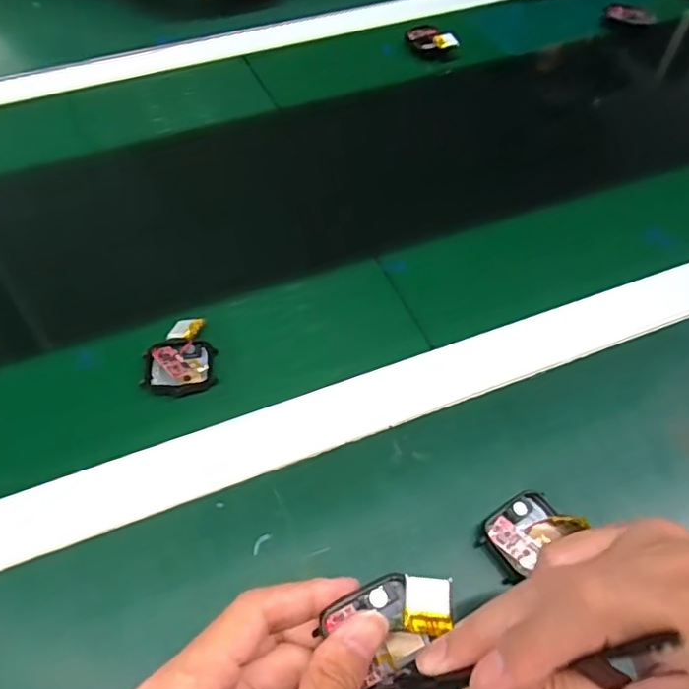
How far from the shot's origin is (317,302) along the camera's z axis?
43.6cm

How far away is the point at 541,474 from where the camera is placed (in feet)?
1.177

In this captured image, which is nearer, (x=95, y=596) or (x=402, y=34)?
(x=95, y=596)

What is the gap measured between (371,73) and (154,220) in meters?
0.283

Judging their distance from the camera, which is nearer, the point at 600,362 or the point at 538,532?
the point at 538,532

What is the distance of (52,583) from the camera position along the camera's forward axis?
0.302 metres

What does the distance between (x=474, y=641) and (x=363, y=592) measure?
5.2 cm

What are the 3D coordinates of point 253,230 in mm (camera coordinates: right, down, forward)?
(-108, -132, 679)

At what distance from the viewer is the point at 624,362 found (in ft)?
1.334

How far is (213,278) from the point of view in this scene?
0.686 metres

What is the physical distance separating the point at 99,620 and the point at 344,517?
138mm

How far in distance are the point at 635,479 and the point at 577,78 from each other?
1.235 m

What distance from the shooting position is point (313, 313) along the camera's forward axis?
43.1 cm

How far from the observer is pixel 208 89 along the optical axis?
574 mm

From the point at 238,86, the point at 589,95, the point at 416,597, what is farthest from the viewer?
the point at 589,95

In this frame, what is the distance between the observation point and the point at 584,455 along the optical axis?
1.202 feet

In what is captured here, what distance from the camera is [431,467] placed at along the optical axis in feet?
1.172

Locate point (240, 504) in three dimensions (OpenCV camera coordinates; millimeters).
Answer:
(-61, 92, 336)

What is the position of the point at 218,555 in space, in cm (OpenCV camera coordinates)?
(-7.0, 11.5, 31.8)

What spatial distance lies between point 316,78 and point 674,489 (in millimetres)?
486

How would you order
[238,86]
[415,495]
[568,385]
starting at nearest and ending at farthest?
[415,495]
[568,385]
[238,86]

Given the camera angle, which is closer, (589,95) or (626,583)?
(626,583)

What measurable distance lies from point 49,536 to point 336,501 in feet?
0.532
